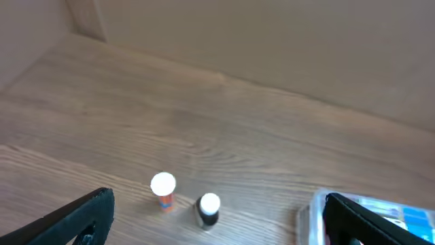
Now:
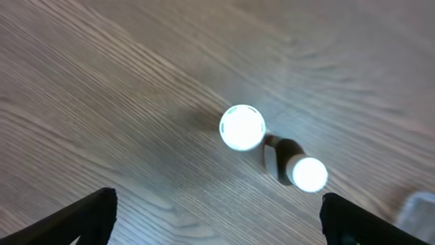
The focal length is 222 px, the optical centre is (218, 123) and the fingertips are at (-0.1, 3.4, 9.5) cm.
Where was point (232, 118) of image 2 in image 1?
[156, 179]
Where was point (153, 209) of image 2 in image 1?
out of view
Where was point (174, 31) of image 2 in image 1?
[119, 158]
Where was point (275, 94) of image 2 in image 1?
[192, 177]
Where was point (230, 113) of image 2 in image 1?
[155, 177]
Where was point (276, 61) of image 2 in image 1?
[187, 158]
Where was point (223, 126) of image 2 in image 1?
[151, 185]
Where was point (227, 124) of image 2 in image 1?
[153, 183]
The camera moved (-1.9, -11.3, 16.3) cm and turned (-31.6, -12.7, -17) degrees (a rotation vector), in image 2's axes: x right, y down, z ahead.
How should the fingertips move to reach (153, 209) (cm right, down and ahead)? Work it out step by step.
Same point in image 1: out of view, so can't triangulate
Estimated depth ≈ 29.9 cm
Right of the camera ≈ -8.9 cm
Down from the camera ≈ 11.7 cm
From the fingertips = (right, down, depth) - fingertips = (-8.9, 11.7, 29.9) - (-0.1, 3.4, 9.5) = (-8.8, 8.3, 20.4) cm
Between the fingers? no
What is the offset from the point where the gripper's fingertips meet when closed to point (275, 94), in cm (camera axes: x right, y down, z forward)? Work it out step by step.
Same point in image 1: (192, 177)
Lens distortion: small
Without the rotation = (192, 177) rotated by (31.6, 12.7, 17) degrees = (246, 50)
Shift in y = 50 - 94 = -44 px
Pixels from centre = 50 - 123 = -73 px
Depth = (focal length × move down - pixels from centre × move ahead) / shift = (222 × (-11.3) - (-73) × 16.3) / (-44) = (-2508.6 - (-1189.9)) / (-44) = -1318.7 / (-44) = 30.0 cm
Right of the camera = (x - centre x) × depth / focal length = (275 - 218) × 30.0 / 222 = 7.7 cm
Down from the camera = (y - centre y) × depth / focal length = (94 - 123) × 30.0 / 222 = -3.9 cm
From the fingertips = (right, down, depth) - fingertips = (7.7, -3.9, 30.0) - (-0.1, 3.4, 9.5) = (7.8, -7.3, 20.5) cm
Between the fingers? no
